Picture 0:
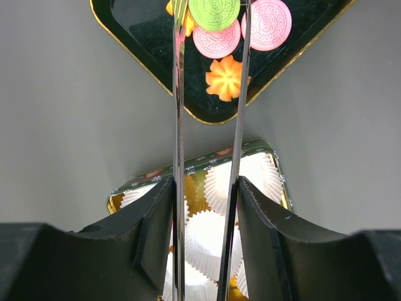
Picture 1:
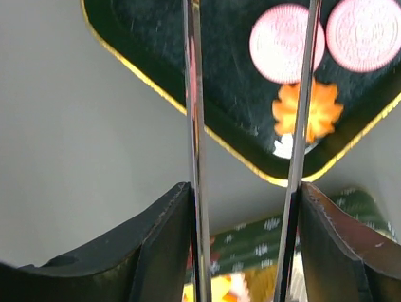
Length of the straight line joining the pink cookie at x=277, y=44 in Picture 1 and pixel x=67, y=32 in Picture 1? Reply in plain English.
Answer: Straight line: 13.8 cm.
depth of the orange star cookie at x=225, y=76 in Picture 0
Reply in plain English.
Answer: That's 23.0 cm.
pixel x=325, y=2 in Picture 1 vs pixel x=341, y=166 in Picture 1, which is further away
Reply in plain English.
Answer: Pixel x=341, y=166 in Picture 1 is the more distant one.
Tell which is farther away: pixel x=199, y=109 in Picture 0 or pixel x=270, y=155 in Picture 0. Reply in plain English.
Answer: Pixel x=199, y=109 in Picture 0 lies farther out.
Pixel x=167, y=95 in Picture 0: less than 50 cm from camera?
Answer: yes
